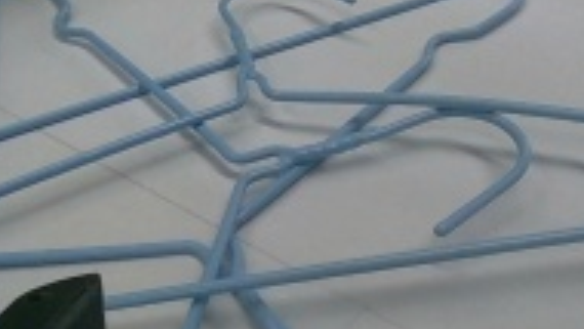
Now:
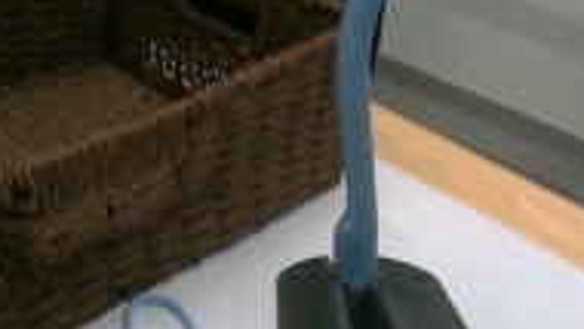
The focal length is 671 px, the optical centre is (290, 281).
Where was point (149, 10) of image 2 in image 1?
out of view
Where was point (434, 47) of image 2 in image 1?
out of view
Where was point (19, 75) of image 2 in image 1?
out of view
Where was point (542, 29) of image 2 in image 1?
out of view
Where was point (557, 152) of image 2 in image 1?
out of view
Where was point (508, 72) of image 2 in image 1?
out of view
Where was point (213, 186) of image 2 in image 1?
out of view
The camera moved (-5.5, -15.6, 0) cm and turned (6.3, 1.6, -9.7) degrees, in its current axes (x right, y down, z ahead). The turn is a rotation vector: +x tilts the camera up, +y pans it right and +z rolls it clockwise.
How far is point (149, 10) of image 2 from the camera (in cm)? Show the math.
In image 1: out of view, so can't triangulate
Depth: about 52.7 cm
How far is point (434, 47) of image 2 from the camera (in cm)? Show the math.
In image 1: out of view, so can't triangulate
Depth: about 181.3 cm
